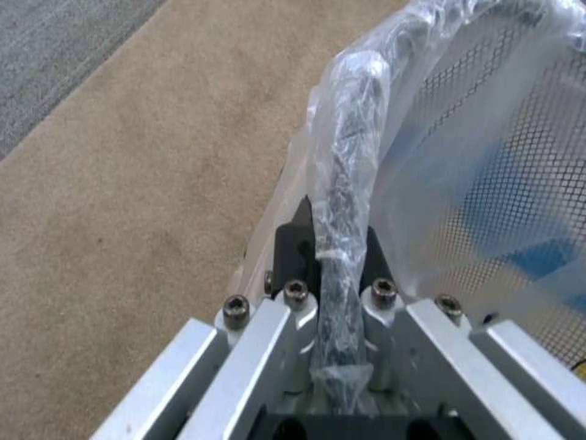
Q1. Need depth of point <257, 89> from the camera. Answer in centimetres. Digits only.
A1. 61.3

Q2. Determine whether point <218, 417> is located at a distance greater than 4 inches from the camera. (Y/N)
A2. N

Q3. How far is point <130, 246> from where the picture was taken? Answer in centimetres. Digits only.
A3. 44.6

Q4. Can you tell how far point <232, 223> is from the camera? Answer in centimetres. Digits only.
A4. 49.3

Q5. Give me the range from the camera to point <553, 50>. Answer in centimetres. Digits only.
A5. 14.0

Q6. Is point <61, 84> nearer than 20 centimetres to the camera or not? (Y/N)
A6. N

